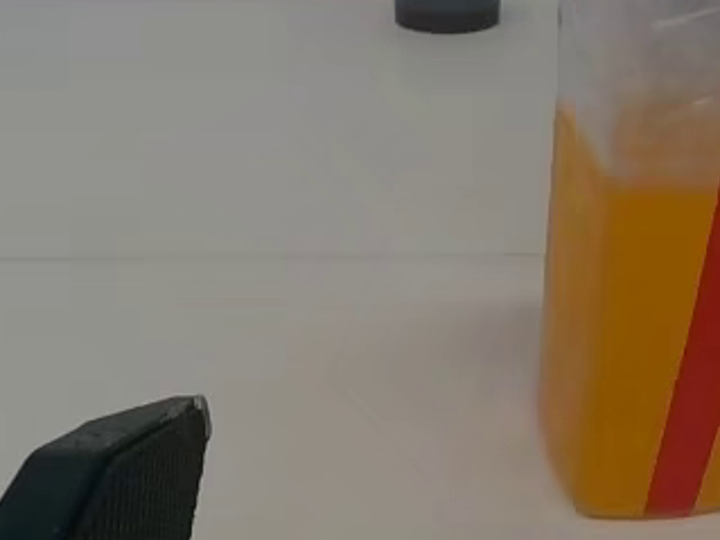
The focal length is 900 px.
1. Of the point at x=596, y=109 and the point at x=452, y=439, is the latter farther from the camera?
Yes
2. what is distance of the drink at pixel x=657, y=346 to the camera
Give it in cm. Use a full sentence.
The drink at pixel x=657, y=346 has a depth from the camera of 17.0 centimeters.
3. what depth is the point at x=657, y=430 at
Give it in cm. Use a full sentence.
From where the picture was taken, the point at x=657, y=430 is about 17.9 centimeters away.
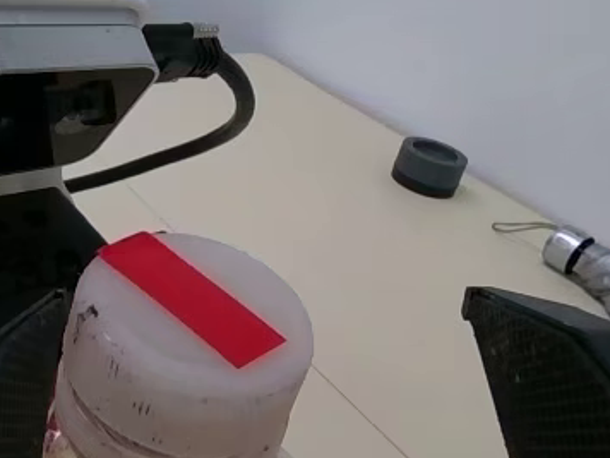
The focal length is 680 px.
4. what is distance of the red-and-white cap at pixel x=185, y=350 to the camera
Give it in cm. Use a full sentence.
The red-and-white cap at pixel x=185, y=350 has a depth from the camera of 10.0 centimeters.
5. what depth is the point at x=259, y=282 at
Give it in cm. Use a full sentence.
From where the picture was taken, the point at x=259, y=282 is about 11.9 centimeters away.
